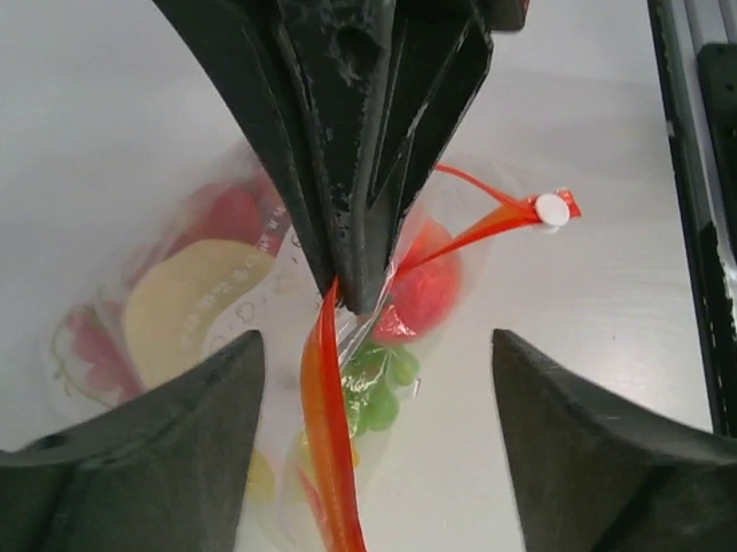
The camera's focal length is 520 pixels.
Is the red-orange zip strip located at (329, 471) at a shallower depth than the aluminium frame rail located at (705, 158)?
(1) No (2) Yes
2
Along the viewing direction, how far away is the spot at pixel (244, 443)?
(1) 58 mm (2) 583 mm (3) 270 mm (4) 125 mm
4
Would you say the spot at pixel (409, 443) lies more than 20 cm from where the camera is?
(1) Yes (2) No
1
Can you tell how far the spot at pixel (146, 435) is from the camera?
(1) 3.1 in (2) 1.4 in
1
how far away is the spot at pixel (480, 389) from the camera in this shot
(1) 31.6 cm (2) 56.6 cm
1
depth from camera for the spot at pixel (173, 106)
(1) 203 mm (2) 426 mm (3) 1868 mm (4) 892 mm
2
